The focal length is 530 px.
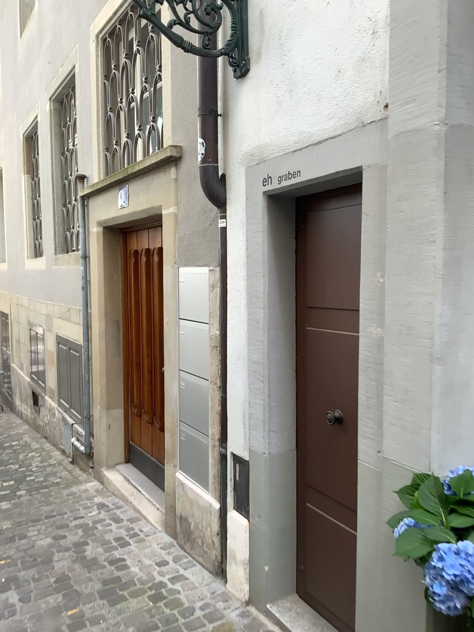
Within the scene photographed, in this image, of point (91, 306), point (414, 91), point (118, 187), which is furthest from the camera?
point (91, 306)

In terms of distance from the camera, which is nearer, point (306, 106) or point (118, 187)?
point (306, 106)

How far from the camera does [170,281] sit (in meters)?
3.28

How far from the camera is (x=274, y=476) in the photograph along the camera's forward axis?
2486mm

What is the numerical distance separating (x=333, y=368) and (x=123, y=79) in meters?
3.08

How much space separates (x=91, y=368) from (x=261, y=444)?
2.71 meters

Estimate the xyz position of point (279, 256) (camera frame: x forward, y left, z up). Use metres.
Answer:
(2.42, -0.19, 0.26)

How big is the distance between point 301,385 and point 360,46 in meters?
1.44

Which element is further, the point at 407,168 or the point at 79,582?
the point at 79,582

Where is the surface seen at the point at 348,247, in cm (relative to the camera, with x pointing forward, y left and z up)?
(213, -44, 27)

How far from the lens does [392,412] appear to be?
1.72 meters

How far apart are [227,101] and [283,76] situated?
0.43 metres

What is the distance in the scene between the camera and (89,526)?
12.3 ft

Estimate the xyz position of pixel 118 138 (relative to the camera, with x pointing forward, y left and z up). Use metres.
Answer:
(4.20, 0.95, 1.40)

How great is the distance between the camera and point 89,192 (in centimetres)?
471

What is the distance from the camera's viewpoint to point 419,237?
1.60m

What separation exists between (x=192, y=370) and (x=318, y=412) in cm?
100

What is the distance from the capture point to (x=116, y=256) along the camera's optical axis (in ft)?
14.8

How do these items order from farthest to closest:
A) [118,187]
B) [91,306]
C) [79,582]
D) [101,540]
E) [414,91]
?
[91,306]
[118,187]
[101,540]
[79,582]
[414,91]

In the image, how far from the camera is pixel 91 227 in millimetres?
4594

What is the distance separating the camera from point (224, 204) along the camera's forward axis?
8.64 feet

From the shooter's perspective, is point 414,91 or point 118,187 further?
point 118,187

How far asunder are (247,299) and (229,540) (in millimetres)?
1275
